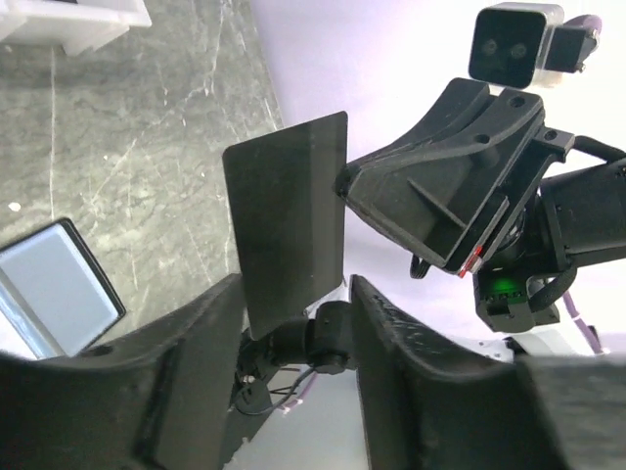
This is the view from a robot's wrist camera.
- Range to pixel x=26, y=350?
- About 11.0 in.
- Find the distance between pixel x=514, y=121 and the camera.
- About 7.4 in.
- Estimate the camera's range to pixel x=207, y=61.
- About 21.0 in.
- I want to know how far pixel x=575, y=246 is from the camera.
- About 10.1 in.
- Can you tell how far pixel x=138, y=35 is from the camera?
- About 16.9 in.
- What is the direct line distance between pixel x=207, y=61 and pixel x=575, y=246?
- About 19.6 in.
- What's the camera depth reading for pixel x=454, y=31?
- About 23.8 in.
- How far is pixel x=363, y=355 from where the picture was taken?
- About 4.2 in.
